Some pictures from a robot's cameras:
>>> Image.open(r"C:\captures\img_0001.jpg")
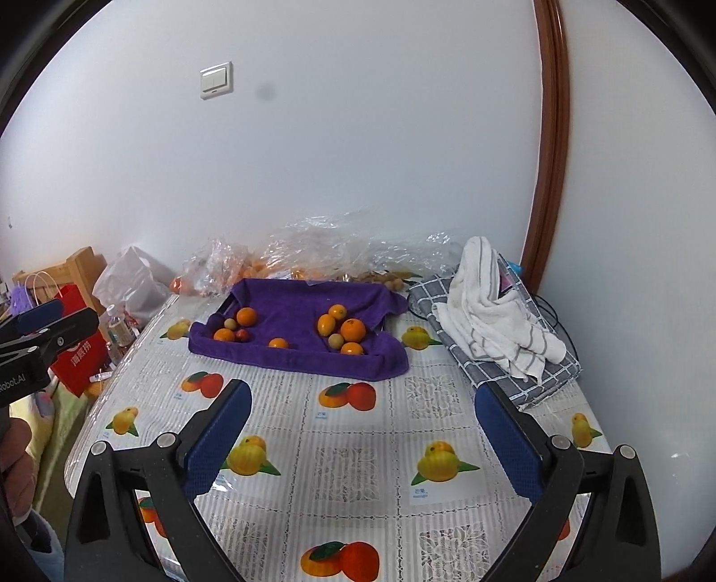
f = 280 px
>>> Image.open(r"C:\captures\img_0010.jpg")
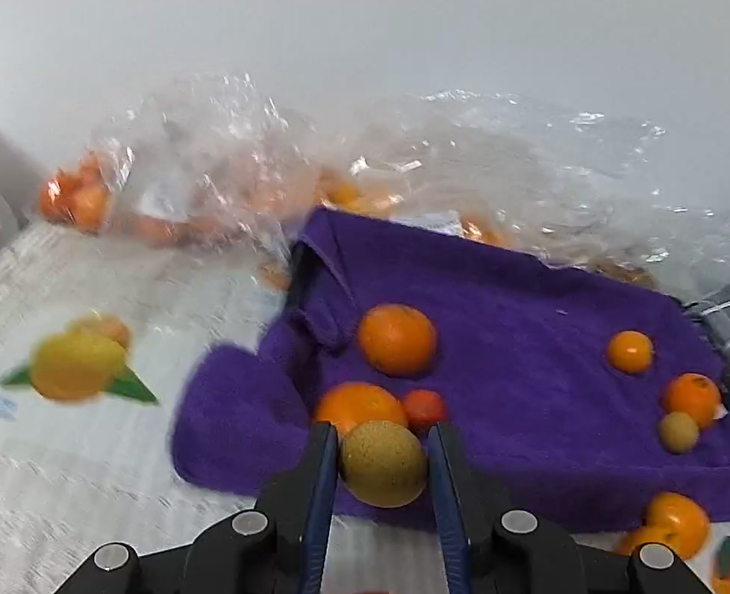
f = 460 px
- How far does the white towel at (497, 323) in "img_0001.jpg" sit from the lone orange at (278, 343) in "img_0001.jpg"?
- About 0.36 m.
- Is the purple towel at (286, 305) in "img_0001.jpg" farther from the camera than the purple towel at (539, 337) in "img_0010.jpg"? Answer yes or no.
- Yes.
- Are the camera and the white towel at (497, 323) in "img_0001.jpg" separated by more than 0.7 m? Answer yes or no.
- No.
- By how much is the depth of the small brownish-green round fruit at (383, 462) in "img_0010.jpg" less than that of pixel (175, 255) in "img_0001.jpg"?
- 0.57 m.
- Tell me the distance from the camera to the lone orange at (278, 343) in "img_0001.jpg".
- About 0.44 m.
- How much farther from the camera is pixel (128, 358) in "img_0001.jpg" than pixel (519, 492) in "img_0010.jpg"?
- 0.25 m.
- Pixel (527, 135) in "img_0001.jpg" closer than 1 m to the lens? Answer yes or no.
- Yes.
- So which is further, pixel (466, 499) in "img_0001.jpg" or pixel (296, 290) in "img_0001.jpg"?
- Pixel (296, 290) in "img_0001.jpg".
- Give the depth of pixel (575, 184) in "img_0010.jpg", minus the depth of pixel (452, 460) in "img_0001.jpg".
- 0.09 m.
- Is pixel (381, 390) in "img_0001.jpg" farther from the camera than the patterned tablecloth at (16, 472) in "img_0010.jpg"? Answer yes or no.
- Yes.
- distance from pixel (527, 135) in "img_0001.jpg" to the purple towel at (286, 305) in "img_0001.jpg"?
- About 0.69 m.
